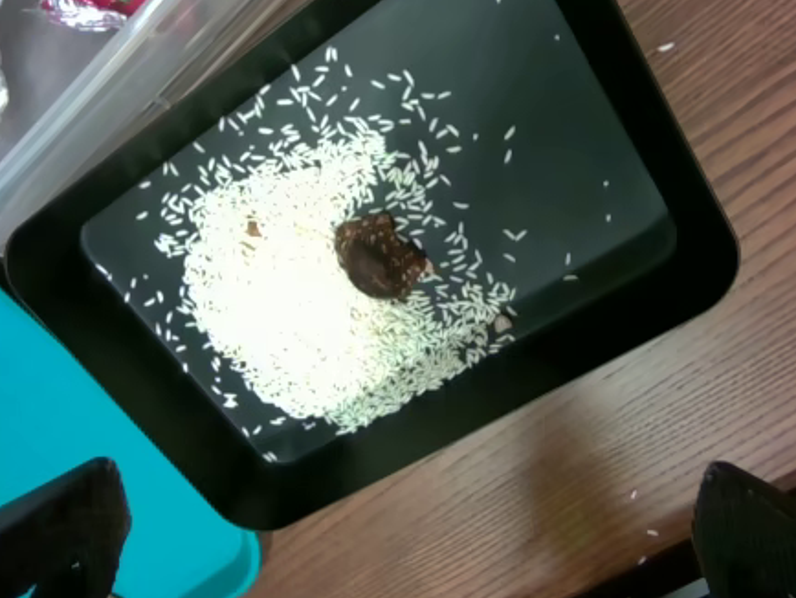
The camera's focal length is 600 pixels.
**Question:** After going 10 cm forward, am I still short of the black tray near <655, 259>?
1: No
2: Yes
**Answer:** 2

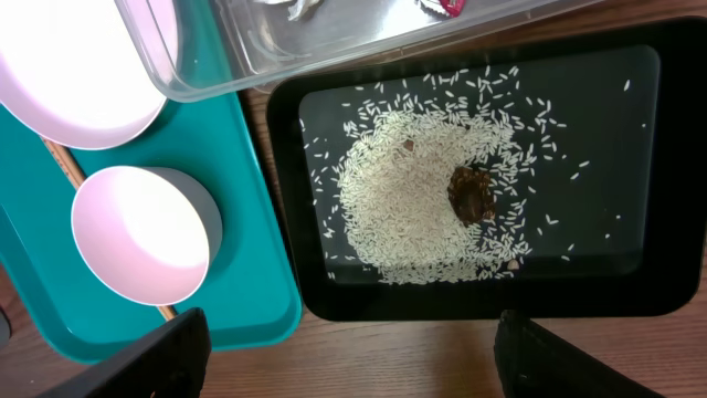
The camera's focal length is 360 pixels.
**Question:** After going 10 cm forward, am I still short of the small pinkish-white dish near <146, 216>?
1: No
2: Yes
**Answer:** 2

